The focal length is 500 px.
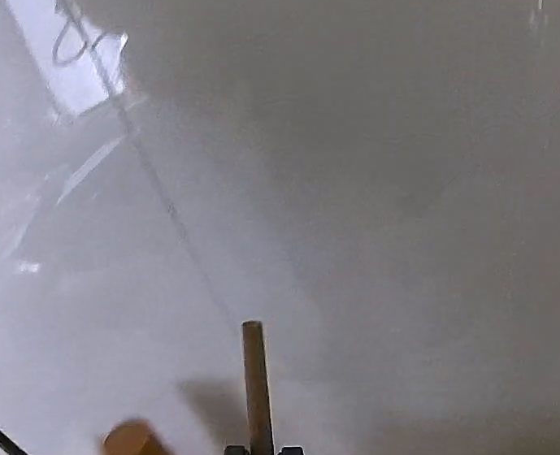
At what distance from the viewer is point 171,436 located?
0.335 m

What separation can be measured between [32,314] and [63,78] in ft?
0.542

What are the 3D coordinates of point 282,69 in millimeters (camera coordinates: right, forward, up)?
(1, 187, 61)

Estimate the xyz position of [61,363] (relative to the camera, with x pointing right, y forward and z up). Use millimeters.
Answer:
(-153, 318, -90)

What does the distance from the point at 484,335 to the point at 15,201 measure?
10.03 inches

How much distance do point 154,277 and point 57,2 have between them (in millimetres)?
147

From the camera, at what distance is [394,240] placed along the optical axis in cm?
21.6

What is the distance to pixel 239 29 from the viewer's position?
7.15 inches

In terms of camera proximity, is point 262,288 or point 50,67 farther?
point 262,288

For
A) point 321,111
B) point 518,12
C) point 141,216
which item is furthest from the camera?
point 141,216

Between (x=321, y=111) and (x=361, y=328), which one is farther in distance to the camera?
(x=361, y=328)

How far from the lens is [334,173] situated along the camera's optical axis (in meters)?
0.206

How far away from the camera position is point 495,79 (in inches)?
6.70

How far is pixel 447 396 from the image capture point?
25.8cm

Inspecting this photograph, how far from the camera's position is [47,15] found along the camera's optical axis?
0.189 m

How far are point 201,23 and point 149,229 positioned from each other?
0.343 ft

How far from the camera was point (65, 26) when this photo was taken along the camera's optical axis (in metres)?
0.191

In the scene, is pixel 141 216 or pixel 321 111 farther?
pixel 141 216

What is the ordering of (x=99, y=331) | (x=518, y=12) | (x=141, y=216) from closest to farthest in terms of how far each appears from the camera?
(x=518, y=12) < (x=141, y=216) < (x=99, y=331)

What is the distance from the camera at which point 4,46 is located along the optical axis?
0.200 m

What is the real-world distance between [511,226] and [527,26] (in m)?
0.085

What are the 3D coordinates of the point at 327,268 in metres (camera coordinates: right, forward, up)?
(0.022, 0.231, -0.019)

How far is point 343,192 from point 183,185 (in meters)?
0.071
